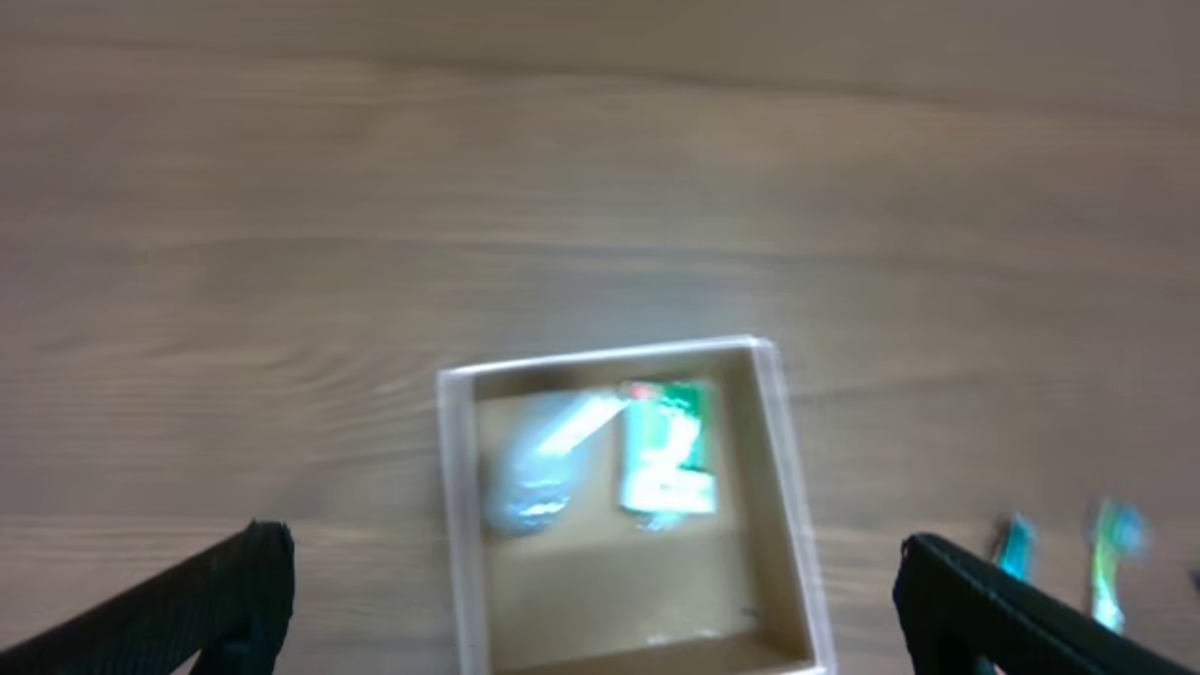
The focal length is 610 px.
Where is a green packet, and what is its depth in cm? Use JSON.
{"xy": [668, 480], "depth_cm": 43.8}
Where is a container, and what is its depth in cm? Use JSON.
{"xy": [589, 599], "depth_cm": 41.3}
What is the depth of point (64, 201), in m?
0.454
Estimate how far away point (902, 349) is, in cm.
48.3
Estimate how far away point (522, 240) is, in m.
0.478
